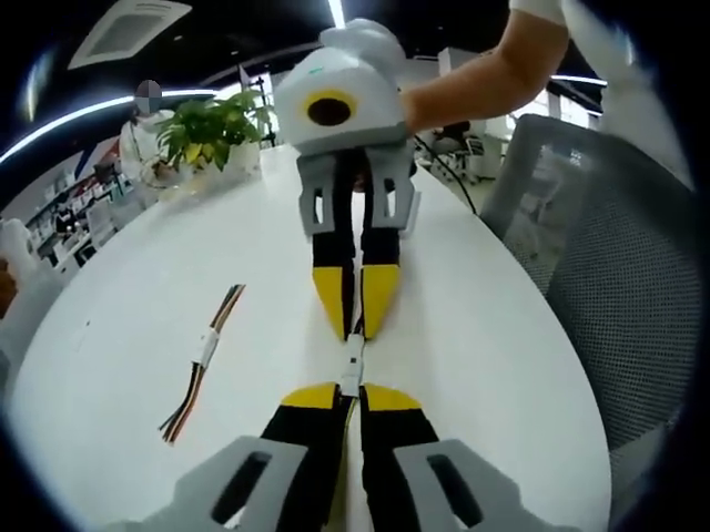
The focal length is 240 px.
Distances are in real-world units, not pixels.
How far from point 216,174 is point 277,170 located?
0.204 m

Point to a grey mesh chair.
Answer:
(605,266)

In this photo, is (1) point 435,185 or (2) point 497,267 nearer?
(2) point 497,267

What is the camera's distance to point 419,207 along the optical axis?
318mm

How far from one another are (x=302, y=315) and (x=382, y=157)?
0.127m

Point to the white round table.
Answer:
(133, 288)

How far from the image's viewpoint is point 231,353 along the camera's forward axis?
15.1cm

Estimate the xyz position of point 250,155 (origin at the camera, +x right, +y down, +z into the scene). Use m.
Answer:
(-0.297, -0.348, 0.569)

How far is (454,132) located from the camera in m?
2.262

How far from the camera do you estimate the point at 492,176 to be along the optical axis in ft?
9.143

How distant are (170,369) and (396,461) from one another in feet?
0.602

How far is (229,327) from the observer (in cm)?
17.1

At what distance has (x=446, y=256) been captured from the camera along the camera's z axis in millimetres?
220

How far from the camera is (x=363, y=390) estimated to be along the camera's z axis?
0.321 ft

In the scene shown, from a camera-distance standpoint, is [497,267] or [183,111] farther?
[183,111]

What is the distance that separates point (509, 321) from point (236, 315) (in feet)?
0.727

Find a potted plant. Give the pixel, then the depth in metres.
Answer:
(211, 133), 0.455 metres

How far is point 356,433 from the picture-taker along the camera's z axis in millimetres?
104

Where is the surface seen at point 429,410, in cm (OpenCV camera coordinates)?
(4.3, 7.5, 10.9)

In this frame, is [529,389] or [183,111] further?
[183,111]
